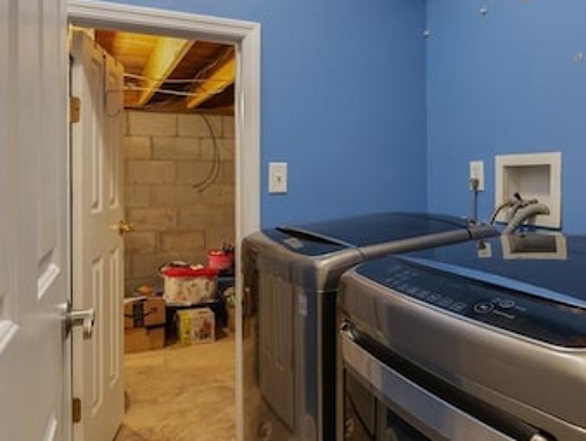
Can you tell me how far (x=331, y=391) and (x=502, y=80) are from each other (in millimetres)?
1292

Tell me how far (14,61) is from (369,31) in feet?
5.65

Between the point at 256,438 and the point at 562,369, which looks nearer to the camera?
the point at 562,369

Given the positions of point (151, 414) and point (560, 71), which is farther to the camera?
point (151, 414)

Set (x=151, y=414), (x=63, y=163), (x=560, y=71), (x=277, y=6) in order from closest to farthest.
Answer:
(x=63, y=163)
(x=560, y=71)
(x=277, y=6)
(x=151, y=414)

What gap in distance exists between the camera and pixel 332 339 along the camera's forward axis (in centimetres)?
123

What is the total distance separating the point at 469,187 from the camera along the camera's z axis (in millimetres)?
1935

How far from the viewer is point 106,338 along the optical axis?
7.38 feet

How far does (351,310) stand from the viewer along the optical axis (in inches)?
40.4

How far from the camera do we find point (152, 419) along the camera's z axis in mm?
2580

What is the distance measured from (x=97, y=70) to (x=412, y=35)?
4.62ft

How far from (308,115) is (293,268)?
877 mm

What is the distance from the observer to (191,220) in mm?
4876

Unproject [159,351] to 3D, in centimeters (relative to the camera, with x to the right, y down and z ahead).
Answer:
(-93, 92, 359)

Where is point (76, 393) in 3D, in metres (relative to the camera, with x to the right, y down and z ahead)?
(-0.81, 0.64, 1.93)

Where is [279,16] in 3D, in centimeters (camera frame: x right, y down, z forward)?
(-5, -83, 190)

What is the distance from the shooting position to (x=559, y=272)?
2.91 ft

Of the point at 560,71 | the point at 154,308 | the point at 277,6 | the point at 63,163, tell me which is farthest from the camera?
the point at 154,308

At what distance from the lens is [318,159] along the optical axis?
200 cm

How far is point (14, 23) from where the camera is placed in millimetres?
595

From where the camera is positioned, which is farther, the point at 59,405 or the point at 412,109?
the point at 412,109

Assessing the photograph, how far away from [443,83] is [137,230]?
11.2ft

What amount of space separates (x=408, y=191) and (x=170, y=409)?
1.71 m
